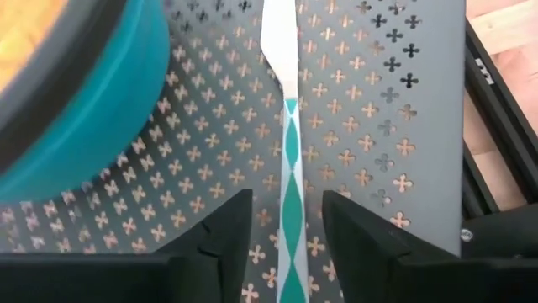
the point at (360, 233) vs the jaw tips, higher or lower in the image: Lower
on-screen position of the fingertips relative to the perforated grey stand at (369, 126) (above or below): Below
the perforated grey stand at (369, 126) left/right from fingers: Right: 36mm
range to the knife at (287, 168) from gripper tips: 20mm
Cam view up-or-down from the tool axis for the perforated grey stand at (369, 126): Up
